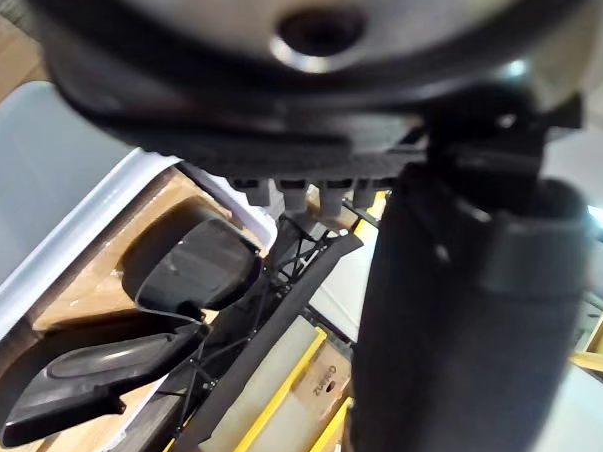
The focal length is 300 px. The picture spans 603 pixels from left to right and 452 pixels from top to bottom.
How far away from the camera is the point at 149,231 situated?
36.1 centimetres

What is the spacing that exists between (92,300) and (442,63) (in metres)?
0.437

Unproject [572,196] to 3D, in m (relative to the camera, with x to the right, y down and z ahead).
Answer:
(0.042, -0.005, 0.044)

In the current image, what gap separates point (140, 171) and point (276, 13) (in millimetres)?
310

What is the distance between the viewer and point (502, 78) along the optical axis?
0.148 ft

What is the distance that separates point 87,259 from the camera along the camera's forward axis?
336mm

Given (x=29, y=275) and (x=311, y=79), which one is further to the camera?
(x=29, y=275)

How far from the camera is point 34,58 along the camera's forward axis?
0.454 m

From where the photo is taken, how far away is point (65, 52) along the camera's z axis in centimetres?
4.9

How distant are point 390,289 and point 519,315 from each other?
0.071 ft

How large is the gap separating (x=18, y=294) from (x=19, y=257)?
0.125ft

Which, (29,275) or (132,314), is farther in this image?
(132,314)

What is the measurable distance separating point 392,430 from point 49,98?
19.63 inches

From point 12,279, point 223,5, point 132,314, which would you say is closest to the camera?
point 223,5

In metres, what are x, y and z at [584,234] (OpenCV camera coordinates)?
(0.041, 0.001, 0.041)

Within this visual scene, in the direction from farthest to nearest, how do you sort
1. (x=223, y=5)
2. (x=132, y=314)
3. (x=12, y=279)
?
(x=132, y=314)
(x=12, y=279)
(x=223, y=5)

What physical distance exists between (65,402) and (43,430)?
38 millimetres

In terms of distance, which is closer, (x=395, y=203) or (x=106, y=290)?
(x=395, y=203)

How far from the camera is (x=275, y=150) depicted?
0.199 ft

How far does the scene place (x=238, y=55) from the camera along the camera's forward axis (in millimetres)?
49

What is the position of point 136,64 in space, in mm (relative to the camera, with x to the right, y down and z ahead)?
(-26, -25, 49)

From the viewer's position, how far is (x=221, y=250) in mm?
492

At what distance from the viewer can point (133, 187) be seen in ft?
1.023
